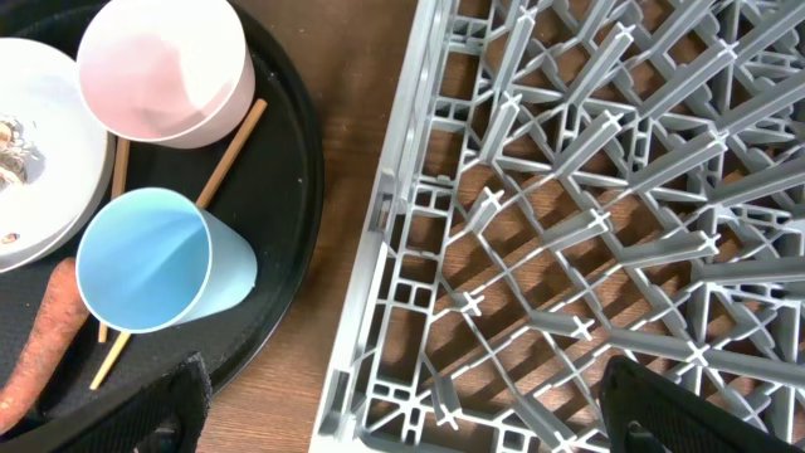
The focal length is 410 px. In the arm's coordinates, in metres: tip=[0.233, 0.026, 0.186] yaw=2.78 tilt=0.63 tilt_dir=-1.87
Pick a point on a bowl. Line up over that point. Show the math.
Bowl: at (48, 206)
Spot straight below the gripper: (412, 330)
Error right in the picture ~ -0.281 m
Error up in the picture ~ 0.090 m
Picture right, in the arm's axes = (cos(yaw), sin(yaw)) = (cos(2.78), sin(2.78)) = (-0.935, 0.354)
Picture up, in the arm's axes = (-sin(yaw), cos(yaw)) = (-0.354, -0.935)
Move = error right * picture right + error up * picture up = -0.281 * (-0.935, 0.354) + 0.090 * (-0.354, -0.935) = (0.231, -0.184) m
Target = tip + move = (0.233, 0.026) + (0.231, -0.184) = (0.464, -0.158) m
Length of the move = sqrt(0.231**2 + (-0.184)**2) = 0.295 m
Lined up before moving (within 0.02 m)? 0.295 >= 0.02, so no
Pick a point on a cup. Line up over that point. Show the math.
Cup: at (166, 69)
Spot straight below the gripper: (412, 330)
Error right in the picture ~ -0.196 m
Error up in the picture ~ 0.201 m
Picture right, in the arm's axes = (cos(yaw), sin(yaw)) = (cos(2.78), sin(2.78)) = (-0.935, 0.354)
Picture up, in the arm's axes = (-sin(yaw), cos(yaw)) = (-0.354, -0.935)
Move = error right * picture right + error up * picture up = -0.196 * (-0.935, 0.354) + 0.201 * (-0.354, -0.935) = (0.112, -0.257) m
Target = tip + move = (0.233, 0.026) + (0.112, -0.257) = (0.345, -0.231) m
Length of the move = sqrt(0.112**2 + (-0.257)**2) = 0.280 m
Lined up before moving (within 0.02 m)? 0.280 >= 0.02, so no
